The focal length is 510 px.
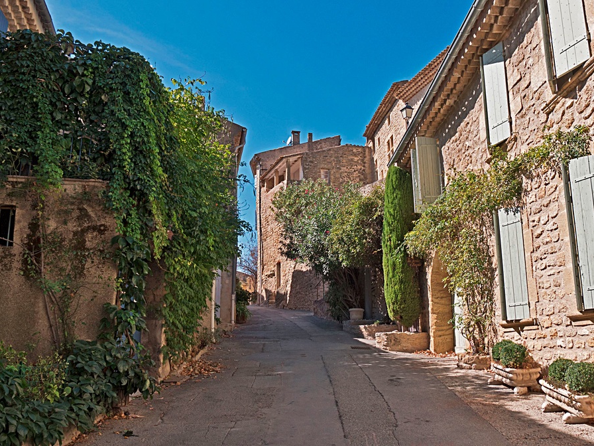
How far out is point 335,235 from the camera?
49.0 ft

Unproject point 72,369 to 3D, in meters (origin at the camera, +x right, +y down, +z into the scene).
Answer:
(-2.40, 1.56, 5.51)

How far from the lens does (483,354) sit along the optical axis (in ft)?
27.8

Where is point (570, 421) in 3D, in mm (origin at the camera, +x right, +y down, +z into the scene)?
(2762, 2006, 5074)

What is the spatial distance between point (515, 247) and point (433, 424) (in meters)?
3.06

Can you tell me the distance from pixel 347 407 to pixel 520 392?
2270mm

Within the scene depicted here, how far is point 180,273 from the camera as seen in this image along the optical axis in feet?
26.5

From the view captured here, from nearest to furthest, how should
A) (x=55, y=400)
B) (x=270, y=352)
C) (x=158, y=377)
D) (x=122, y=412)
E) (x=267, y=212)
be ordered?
(x=55, y=400), (x=122, y=412), (x=158, y=377), (x=270, y=352), (x=267, y=212)

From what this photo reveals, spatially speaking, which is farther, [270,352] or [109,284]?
[270,352]

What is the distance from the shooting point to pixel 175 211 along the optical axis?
7306mm

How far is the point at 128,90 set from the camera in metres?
6.72

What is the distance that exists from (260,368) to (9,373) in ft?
15.9

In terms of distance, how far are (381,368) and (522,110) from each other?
4754 mm

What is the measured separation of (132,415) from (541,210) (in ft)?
18.6

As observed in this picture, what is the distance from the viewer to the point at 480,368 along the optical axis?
8.31 m

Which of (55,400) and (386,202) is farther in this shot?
(386,202)

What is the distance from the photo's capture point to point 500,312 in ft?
25.6

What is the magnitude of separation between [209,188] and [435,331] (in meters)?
5.90

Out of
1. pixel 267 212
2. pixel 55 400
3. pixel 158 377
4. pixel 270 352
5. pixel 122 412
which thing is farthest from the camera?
pixel 267 212

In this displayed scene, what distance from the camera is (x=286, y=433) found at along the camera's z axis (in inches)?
205

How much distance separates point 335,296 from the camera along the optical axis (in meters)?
17.7

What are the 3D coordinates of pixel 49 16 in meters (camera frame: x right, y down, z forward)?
(-4.59, -3.82, 9.58)

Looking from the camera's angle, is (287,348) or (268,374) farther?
(287,348)
